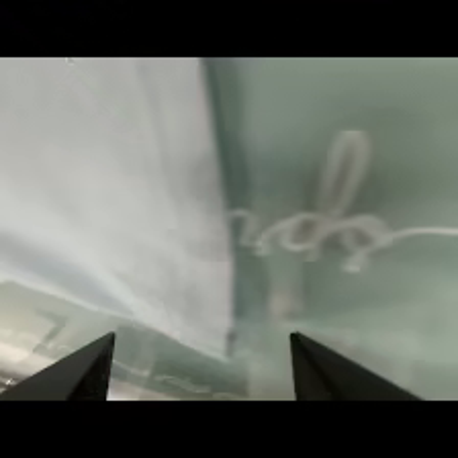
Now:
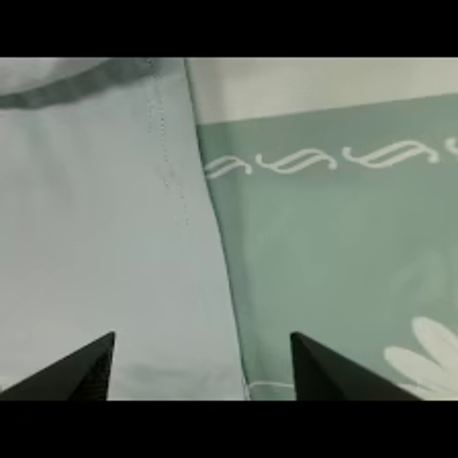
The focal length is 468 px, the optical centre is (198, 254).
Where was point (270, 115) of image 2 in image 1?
out of view
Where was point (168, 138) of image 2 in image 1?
out of view
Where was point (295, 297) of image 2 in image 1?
out of view
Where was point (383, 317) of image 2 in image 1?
out of view
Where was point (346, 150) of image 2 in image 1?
out of view
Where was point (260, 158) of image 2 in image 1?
out of view
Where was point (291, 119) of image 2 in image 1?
out of view
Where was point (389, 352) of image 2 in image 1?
out of view
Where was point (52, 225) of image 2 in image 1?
out of view
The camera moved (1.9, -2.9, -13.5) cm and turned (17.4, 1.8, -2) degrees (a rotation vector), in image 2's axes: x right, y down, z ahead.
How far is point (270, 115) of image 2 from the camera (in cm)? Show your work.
In image 1: out of view, so can't triangulate
Depth by eye ~ 19.4 cm
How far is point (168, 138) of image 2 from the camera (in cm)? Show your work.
In image 1: out of view, so can't triangulate
Depth by eye ~ 21.9 cm
